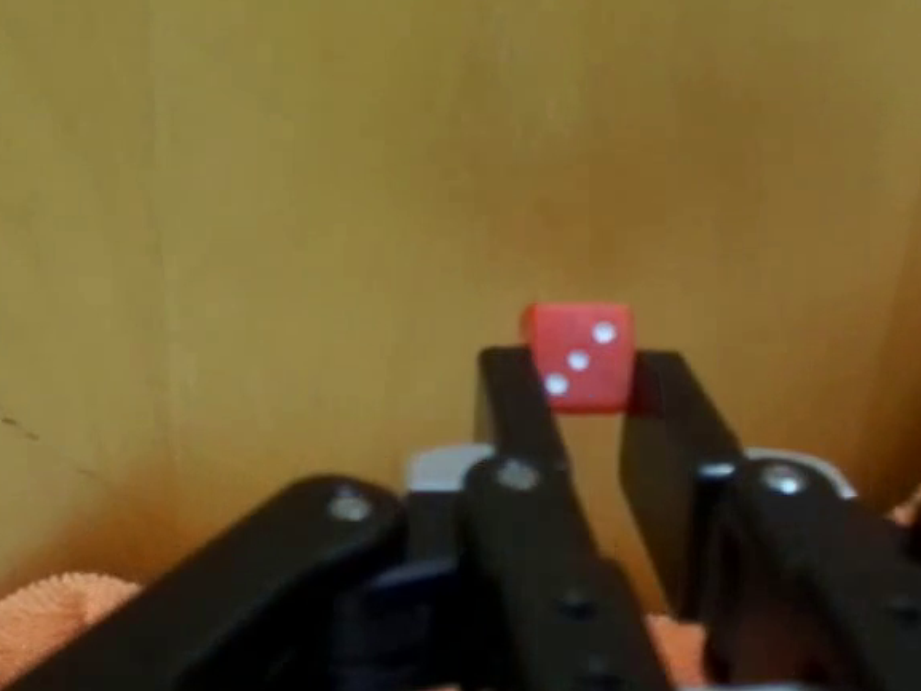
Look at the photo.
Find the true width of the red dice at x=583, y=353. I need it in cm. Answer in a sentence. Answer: For the red dice at x=583, y=353, the width is 1.5 centimetres.
